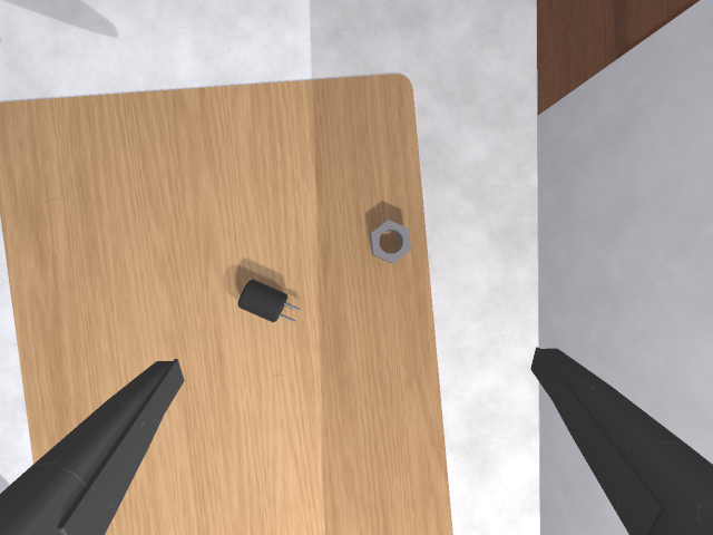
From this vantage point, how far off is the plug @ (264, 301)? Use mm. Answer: I'd say 334 millimetres.
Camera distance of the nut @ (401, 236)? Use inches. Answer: I'd say 13.8 inches.
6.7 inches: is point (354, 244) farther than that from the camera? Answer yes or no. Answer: yes
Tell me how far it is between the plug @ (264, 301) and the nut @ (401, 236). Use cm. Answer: approx 15.1 centimetres
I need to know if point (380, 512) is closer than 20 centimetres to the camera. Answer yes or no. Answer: no
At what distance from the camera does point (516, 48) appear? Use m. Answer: Point (516, 48) sits about 0.370 metres away.
